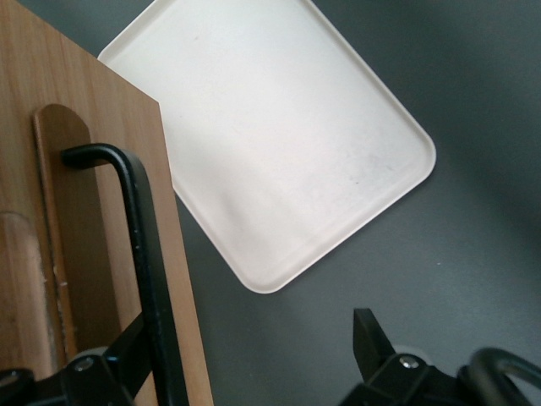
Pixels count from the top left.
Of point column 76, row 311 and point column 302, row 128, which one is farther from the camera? point column 302, row 128
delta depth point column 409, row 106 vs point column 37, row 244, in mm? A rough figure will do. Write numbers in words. two hundred thirty-nine millimetres
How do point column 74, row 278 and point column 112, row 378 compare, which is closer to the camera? point column 112, row 378
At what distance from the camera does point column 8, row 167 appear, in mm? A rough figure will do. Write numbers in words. one hundred twenty-five millimetres
